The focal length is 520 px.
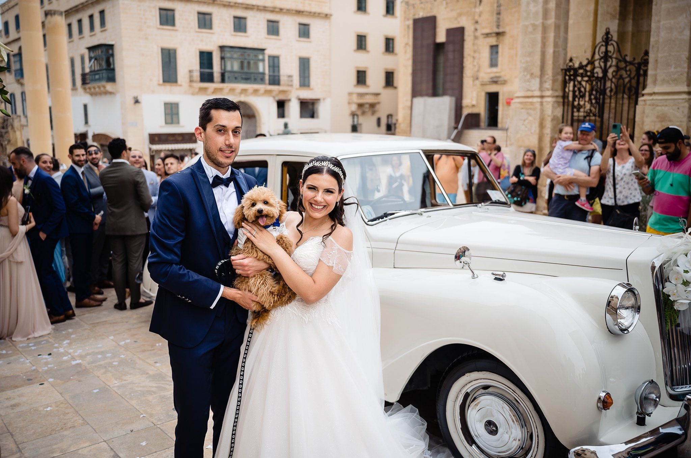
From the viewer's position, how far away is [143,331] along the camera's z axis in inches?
245

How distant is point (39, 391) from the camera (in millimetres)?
4648

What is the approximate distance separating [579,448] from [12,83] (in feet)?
189

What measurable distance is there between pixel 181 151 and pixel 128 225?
3232 centimetres

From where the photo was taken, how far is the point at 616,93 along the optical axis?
10672 mm

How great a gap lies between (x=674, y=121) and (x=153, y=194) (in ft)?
30.2

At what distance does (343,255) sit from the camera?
113 inches

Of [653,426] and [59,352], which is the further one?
[59,352]

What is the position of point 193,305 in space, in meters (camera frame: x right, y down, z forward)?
(-0.78, 0.39, 2.68)

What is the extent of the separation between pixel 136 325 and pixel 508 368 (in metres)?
4.91

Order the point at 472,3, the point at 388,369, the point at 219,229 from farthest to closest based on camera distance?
the point at 472,3, the point at 388,369, the point at 219,229

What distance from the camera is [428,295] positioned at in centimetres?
346

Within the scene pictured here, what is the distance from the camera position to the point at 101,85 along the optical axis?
118 feet

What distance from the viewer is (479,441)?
3.28 m

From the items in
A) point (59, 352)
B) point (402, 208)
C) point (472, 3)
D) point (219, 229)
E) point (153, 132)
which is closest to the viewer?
point (219, 229)

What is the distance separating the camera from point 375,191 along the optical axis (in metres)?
4.36

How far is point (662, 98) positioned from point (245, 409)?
10011 mm

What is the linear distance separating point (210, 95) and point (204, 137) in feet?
123

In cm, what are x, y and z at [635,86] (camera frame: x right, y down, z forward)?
(707, -348, 1276)

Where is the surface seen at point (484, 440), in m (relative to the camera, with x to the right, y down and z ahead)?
(0.86, 1.32, 3.26)

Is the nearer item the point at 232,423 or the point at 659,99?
the point at 232,423

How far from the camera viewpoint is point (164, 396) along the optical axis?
450 centimetres
